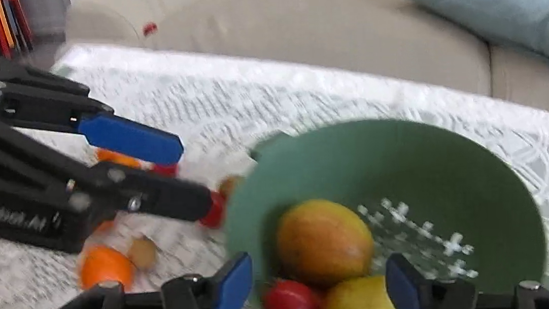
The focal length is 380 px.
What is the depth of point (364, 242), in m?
0.251
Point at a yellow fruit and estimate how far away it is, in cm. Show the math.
Position in the image: (323, 242)
Endpoints: (278, 255), (368, 228)
Size in pixels = sqrt((368 - 278)**2 + (255 - 228)**2) = 94 px
Actual size ~ 6.4 cm
Depth = focal length * actual size / size in pixels = 380 * 6.4 / 94 = 25.9 cm
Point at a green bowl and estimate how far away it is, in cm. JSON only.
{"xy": [436, 198], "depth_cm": 30.6}
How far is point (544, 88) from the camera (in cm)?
52.8
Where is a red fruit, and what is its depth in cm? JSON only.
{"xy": [292, 304], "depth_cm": 20.8}
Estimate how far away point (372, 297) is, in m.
0.200
